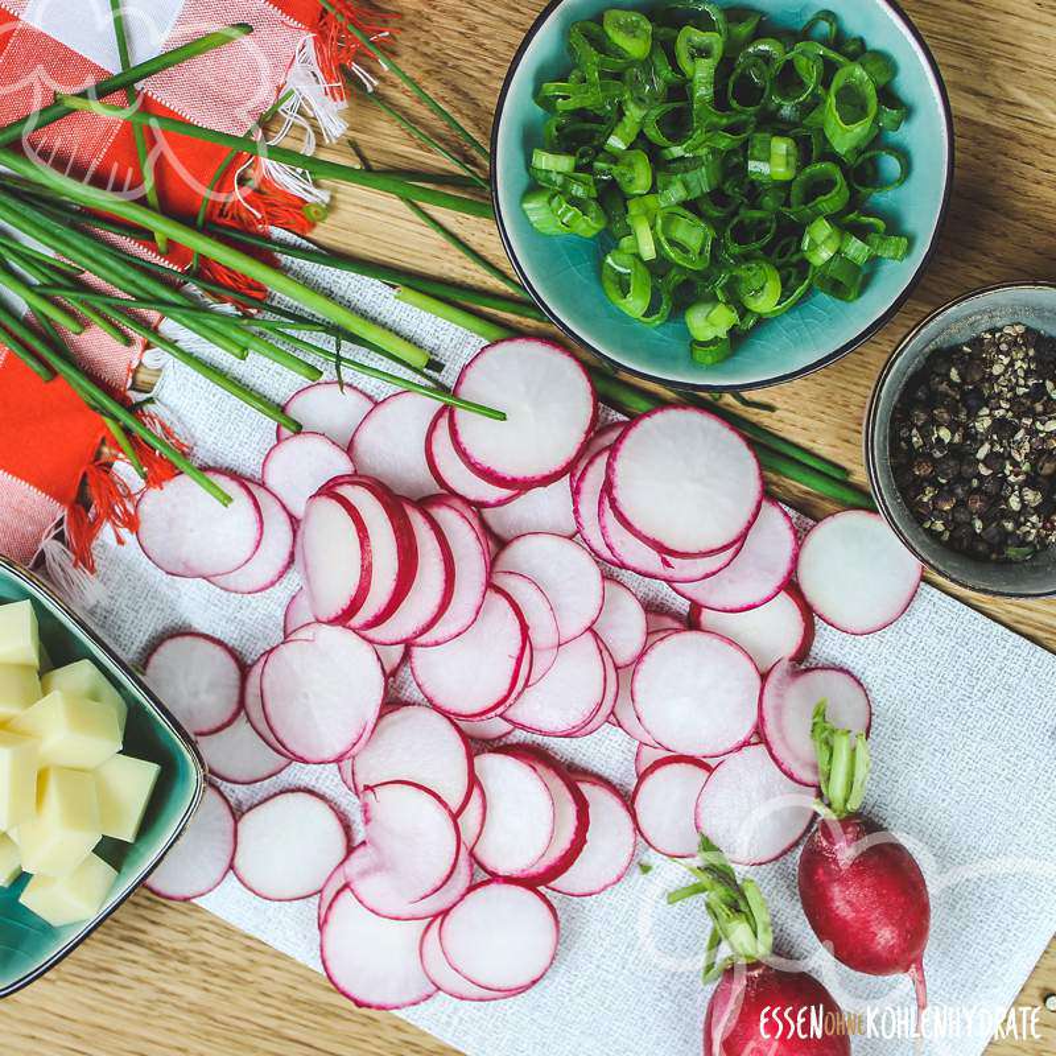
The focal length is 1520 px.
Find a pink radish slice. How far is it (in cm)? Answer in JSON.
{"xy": [684, 482], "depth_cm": 33.9}
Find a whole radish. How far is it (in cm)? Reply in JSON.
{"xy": [862, 873], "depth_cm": 33.4}
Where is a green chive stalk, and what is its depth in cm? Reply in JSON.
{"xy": [289, 159], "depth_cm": 33.6}
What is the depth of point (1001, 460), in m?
0.325
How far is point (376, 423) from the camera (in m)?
0.351
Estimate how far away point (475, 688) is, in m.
0.347
